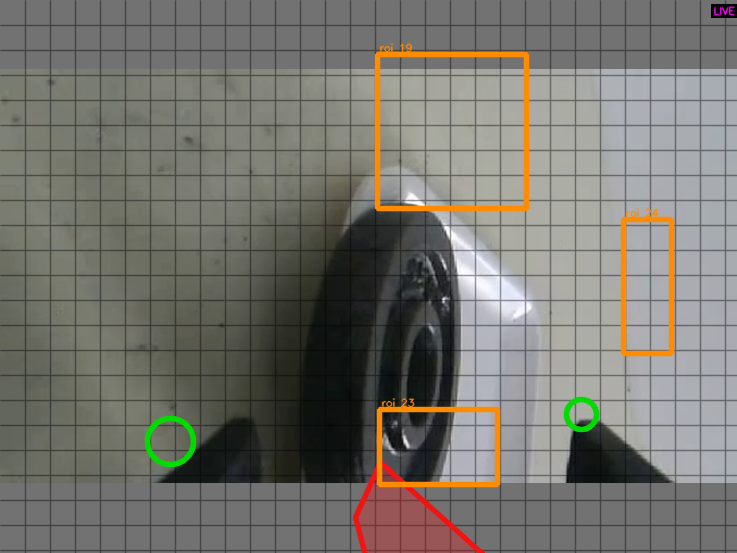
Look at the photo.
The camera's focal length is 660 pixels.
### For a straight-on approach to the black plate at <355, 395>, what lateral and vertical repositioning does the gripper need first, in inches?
0.6 to the left, 0.1 up

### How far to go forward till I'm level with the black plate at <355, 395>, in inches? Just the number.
0.8

